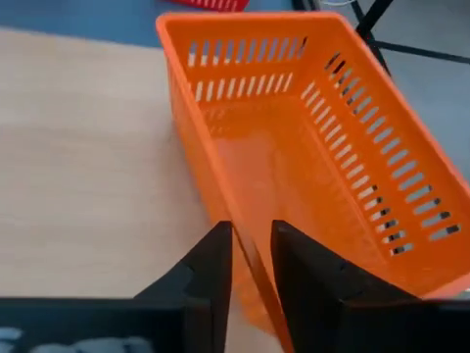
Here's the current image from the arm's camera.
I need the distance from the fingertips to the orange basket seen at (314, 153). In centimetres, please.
11.3 cm.
